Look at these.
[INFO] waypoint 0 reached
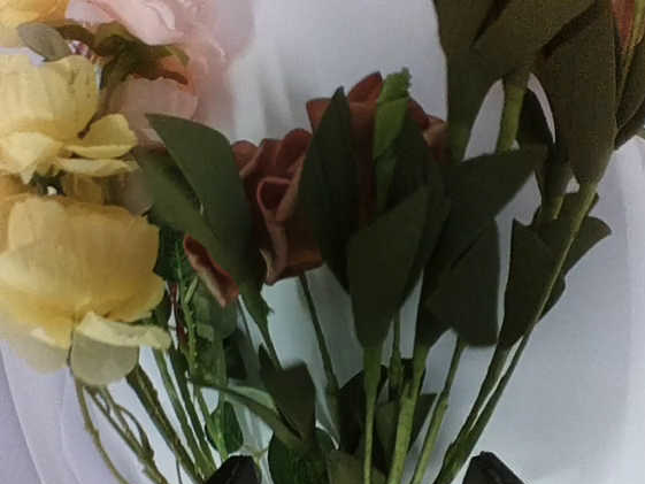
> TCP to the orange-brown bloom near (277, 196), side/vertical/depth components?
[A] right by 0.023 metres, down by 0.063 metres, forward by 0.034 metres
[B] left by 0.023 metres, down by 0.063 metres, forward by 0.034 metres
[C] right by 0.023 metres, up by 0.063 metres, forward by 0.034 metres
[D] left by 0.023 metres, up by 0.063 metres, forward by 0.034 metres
[D]
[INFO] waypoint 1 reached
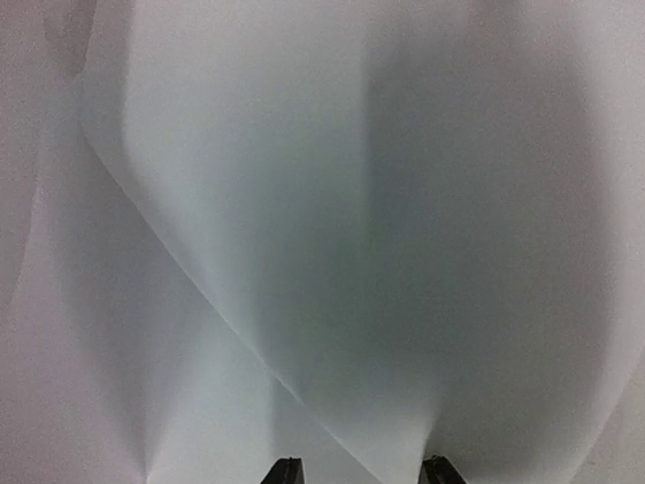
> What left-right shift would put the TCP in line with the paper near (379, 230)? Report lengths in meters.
Right by 0.004 metres
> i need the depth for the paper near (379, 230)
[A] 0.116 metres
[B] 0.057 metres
[A]
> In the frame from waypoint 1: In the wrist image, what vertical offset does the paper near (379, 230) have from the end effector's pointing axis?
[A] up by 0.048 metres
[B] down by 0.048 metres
[A]
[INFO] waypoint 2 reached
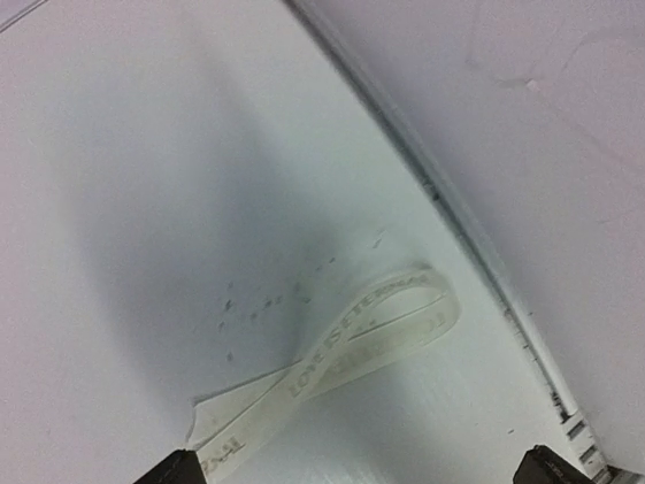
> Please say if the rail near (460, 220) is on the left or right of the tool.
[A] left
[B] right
[B]
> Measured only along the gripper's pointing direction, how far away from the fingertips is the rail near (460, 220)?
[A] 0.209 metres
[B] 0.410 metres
[A]
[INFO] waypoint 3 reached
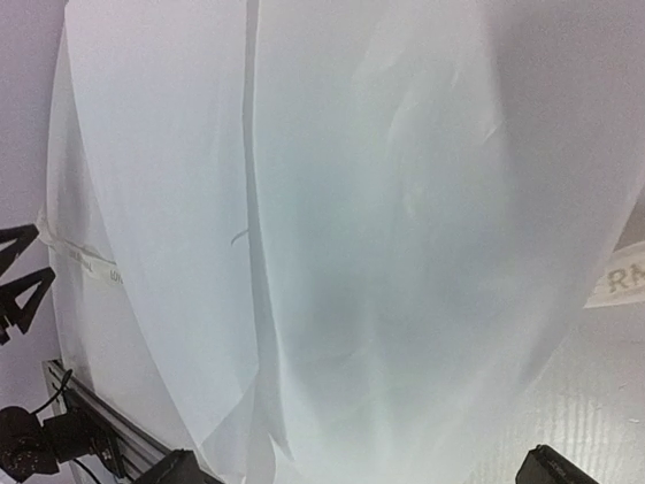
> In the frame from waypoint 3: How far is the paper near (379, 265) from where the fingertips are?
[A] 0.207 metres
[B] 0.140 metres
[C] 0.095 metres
[C]
